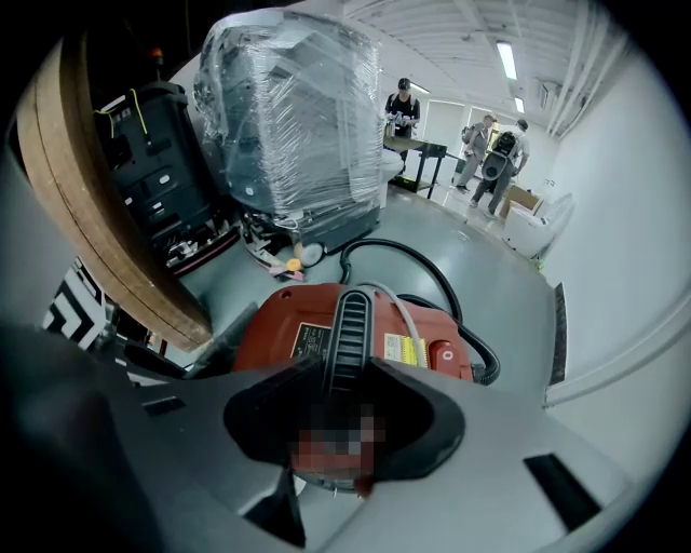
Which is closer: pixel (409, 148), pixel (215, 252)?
pixel (215, 252)
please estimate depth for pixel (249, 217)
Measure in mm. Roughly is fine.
~715 millimeters
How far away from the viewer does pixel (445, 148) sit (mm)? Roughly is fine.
~1405 millimeters
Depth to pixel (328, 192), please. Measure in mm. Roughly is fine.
~611 millimeters
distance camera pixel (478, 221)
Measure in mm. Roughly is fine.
~1847 millimeters
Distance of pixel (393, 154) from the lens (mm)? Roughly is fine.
~975 millimeters
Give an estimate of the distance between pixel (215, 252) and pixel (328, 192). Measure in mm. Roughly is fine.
~783 millimeters
